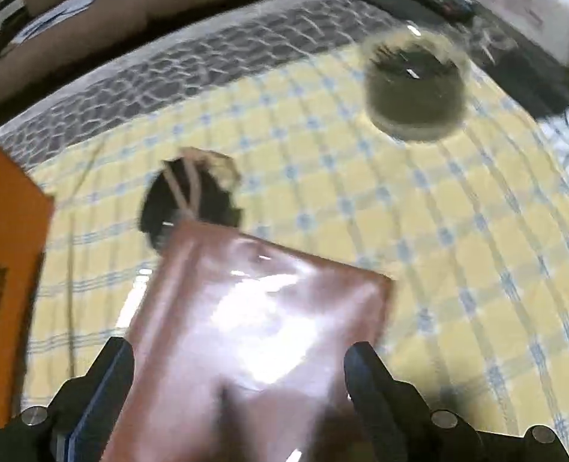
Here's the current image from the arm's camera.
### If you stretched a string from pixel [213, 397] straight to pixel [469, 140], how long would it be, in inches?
about 10 in

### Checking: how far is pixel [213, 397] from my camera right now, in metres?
about 0.18 m

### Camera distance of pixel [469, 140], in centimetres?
about 25 cm

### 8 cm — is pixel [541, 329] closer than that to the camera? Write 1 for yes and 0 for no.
0

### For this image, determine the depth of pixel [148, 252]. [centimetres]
about 26 cm

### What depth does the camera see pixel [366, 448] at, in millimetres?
about 162 mm

